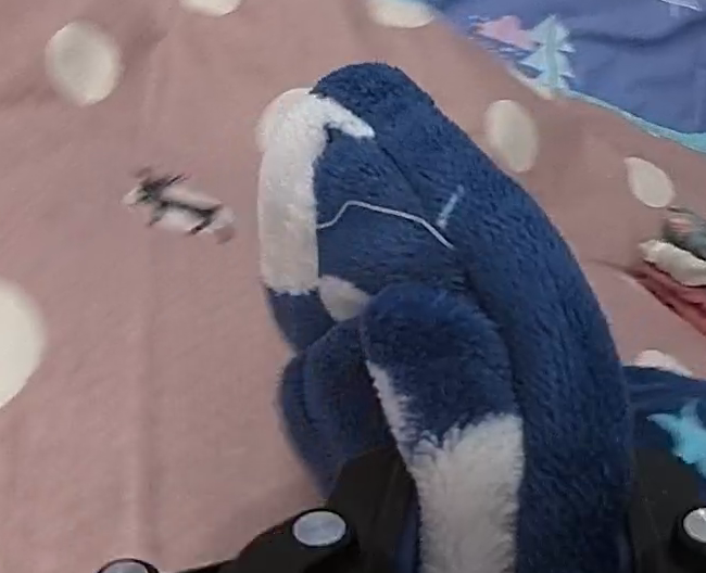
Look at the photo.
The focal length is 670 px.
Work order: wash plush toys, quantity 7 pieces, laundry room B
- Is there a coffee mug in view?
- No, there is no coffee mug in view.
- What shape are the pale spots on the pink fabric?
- The pale spots are round to oval.
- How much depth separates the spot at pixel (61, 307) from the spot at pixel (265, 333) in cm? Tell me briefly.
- Just about 4.2 cm.
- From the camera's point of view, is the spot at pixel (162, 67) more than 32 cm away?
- Yes.
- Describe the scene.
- A fuzzy dark blue and white plush item is in front of the camera, with black gripper parts at the bottom edge. Beneath it is a pink fabric with pale spots and a small printed figure. Blue fabric with a tree design shows in the top right corner.
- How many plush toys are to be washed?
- The work order lists 7 pieces.
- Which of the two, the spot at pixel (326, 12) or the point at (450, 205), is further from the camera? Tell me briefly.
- The spot at pixel (326, 12) lies farther out.
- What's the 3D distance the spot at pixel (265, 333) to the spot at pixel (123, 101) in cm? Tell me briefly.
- That's roughly 28.4 cm.
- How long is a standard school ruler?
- A standard school ruler is about 30 centimetres, or 12 inches, long.
